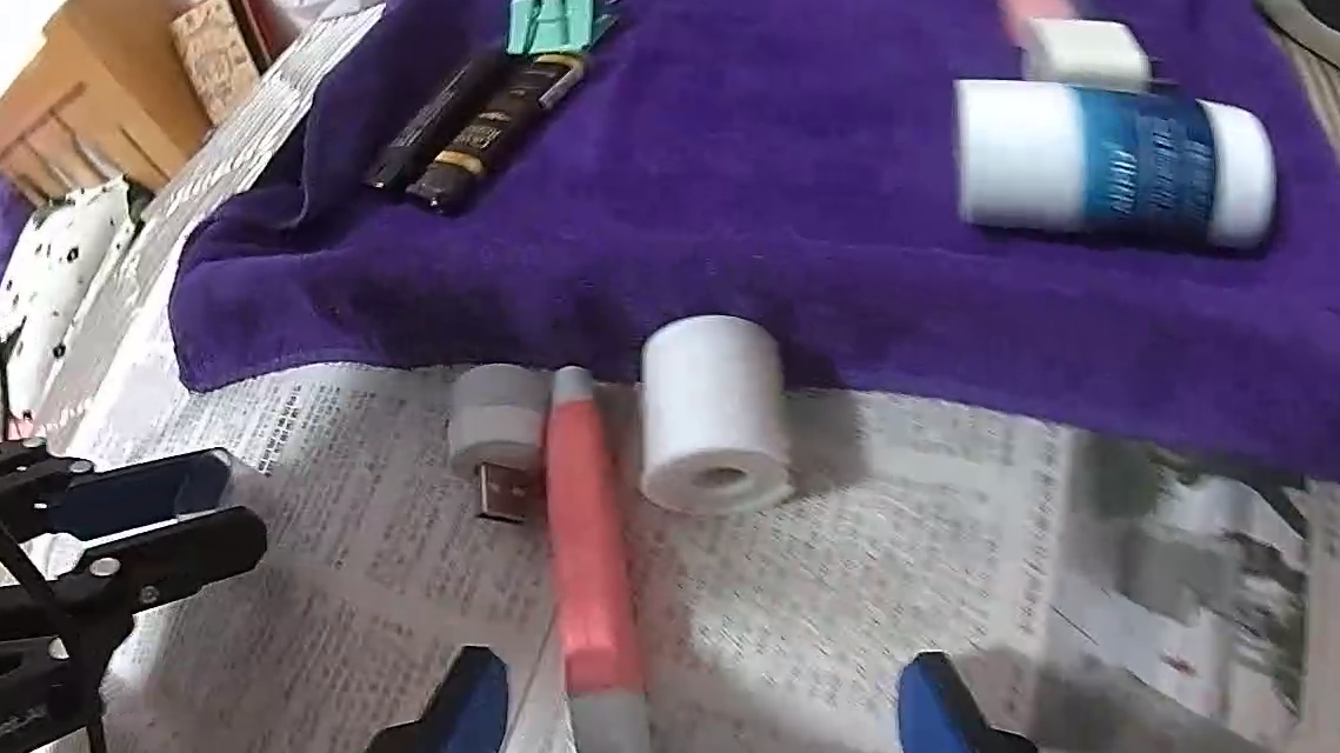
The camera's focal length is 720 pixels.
Could you tell me the width of the white roll near (717, 447)?

around 2.7 centimeters

Can u tell how long the white roll near (717, 447) is

around 4.0 centimeters

